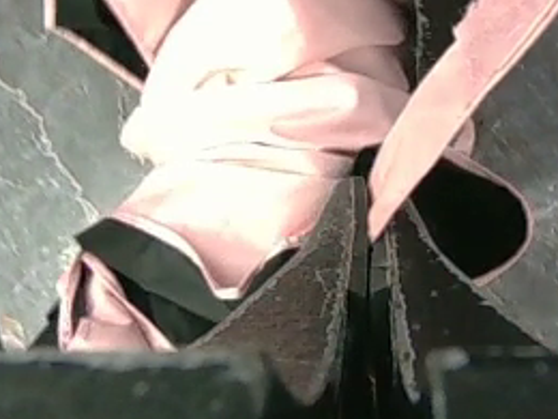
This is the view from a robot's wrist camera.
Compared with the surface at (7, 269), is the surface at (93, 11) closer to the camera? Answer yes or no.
Yes.
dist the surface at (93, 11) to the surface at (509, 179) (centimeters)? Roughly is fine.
About 14 cm.
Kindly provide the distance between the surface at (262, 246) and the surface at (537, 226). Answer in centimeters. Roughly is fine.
About 13 cm.
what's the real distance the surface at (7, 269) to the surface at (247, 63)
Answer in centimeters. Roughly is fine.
About 17 cm.
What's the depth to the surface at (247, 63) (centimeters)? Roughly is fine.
About 16 cm.
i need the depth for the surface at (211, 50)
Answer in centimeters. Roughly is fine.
About 16 cm.
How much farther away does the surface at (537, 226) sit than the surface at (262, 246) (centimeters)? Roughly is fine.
About 10 cm.
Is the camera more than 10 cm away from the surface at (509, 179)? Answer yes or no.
Yes.
